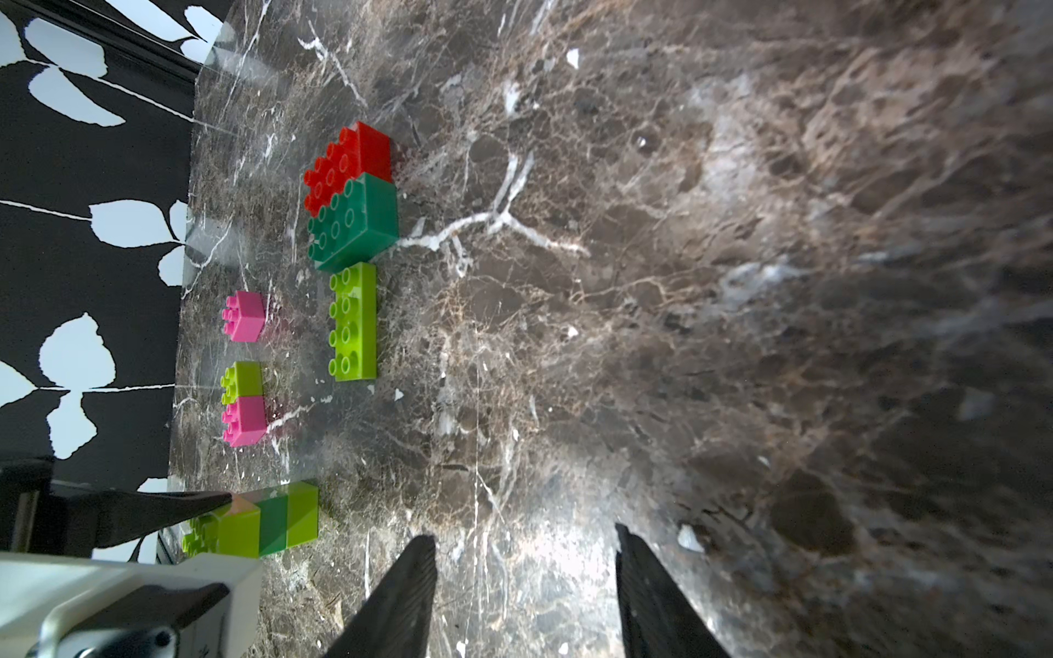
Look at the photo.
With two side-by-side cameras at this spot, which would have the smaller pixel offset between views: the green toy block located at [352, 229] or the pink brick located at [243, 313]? the pink brick
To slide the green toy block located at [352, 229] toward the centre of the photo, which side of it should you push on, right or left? left
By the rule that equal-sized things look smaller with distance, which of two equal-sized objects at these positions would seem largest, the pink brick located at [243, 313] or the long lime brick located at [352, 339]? the long lime brick
